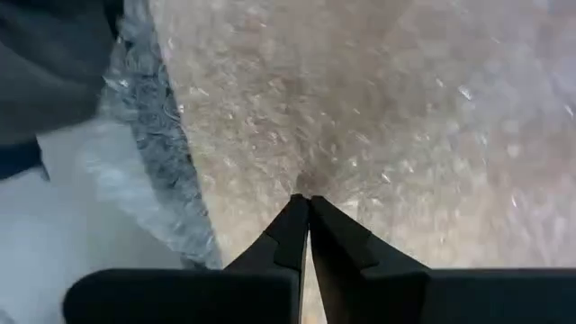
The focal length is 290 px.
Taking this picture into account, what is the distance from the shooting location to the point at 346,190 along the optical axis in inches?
4.11

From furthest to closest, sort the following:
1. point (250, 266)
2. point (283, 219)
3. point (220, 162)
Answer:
point (220, 162)
point (283, 219)
point (250, 266)

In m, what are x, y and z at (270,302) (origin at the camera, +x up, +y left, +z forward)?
(-0.017, 0.002, 0.036)

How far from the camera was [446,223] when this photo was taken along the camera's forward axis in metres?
0.101

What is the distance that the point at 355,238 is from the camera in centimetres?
7.2

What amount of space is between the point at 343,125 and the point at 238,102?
38 millimetres

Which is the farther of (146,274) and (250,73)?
(250,73)

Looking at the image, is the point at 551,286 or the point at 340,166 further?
the point at 340,166

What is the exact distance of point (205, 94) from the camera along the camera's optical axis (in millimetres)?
105

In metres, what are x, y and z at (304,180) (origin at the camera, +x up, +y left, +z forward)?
(-0.006, -0.006, 0.107)

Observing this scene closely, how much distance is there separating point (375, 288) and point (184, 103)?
9.0 centimetres

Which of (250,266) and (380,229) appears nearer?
(250,266)

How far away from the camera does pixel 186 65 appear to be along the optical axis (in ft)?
0.334

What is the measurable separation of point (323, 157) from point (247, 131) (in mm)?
29

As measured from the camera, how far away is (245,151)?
0.109 m

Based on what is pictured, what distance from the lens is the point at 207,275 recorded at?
0.115 ft

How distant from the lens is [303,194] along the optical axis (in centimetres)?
10.9

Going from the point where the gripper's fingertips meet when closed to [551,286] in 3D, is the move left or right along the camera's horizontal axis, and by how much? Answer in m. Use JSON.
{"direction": "right", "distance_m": 0.022}

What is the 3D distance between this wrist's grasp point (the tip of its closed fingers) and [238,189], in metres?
0.032

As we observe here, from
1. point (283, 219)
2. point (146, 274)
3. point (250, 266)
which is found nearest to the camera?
point (146, 274)

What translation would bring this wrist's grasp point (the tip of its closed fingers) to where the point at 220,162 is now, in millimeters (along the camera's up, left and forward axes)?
(19, 37, 4)

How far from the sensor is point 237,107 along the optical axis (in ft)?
0.345

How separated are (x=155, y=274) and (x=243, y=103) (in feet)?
0.254

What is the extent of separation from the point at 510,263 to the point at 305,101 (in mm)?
93

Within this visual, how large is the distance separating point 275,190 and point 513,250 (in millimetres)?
86

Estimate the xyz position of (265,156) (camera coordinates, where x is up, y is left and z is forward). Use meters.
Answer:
(0.003, 0.008, 0.108)
